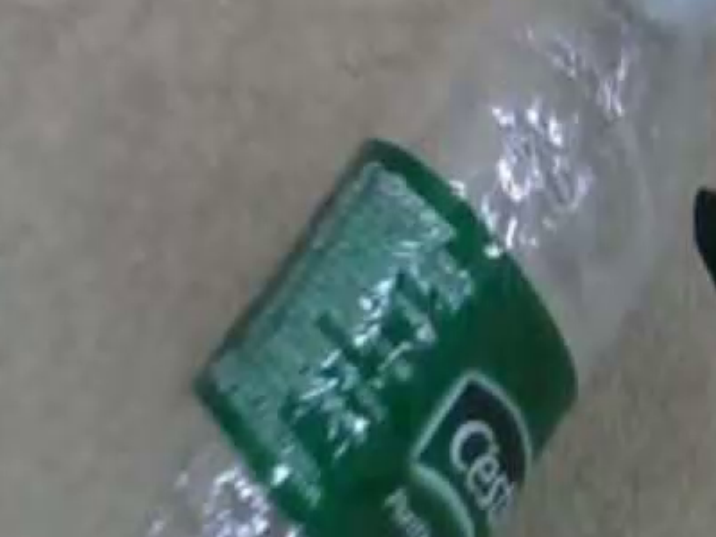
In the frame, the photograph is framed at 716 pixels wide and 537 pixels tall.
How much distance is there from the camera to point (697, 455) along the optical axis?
0.703 ft

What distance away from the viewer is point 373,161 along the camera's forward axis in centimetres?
18.3

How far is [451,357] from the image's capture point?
164mm

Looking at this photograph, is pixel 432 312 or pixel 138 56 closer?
pixel 432 312

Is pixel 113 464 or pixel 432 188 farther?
pixel 113 464

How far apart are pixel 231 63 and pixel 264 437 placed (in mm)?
90

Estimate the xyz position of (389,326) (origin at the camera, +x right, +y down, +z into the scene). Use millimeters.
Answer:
(5, 8, 163)

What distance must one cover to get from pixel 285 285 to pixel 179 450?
0.05 metres

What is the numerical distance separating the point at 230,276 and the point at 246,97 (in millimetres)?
35

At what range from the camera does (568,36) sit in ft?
0.70

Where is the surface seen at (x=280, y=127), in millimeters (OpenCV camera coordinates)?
(-20, -27, 221)

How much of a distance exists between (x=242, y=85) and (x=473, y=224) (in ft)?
0.26

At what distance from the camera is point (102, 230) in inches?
8.57

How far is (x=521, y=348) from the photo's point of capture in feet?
0.56

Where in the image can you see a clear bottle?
(421, 367)

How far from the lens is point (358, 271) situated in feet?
0.55

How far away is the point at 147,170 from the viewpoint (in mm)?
220
